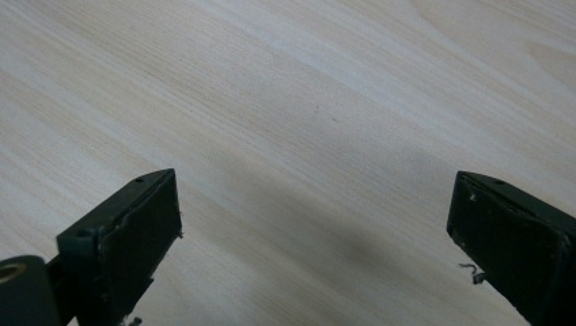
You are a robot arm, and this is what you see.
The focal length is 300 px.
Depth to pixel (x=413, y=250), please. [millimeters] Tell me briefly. The depth is 131 millimeters.
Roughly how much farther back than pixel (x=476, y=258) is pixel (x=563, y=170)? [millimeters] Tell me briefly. I'd say 55 millimeters.
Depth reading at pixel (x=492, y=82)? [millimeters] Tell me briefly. Depth: 143 millimeters.
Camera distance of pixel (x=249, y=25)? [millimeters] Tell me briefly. Close to 152 millimeters.
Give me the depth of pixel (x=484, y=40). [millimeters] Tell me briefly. Estimated at 147 millimeters.
